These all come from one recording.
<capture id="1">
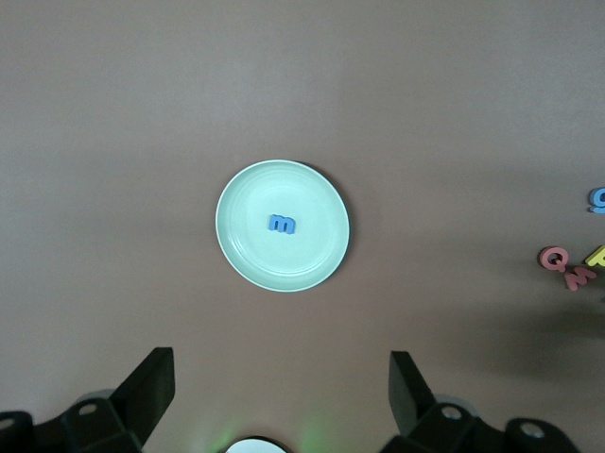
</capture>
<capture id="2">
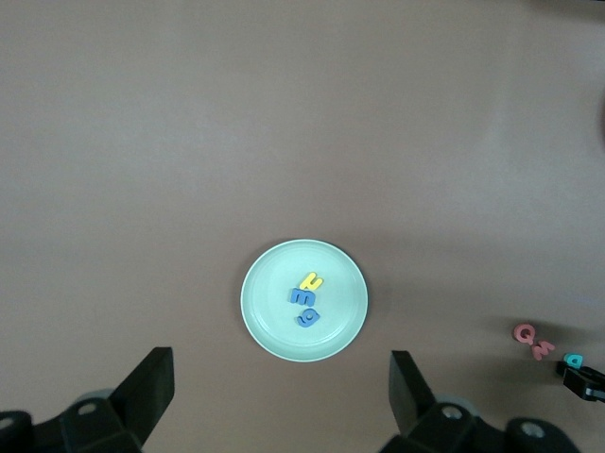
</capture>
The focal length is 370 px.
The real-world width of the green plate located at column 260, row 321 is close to 20cm.
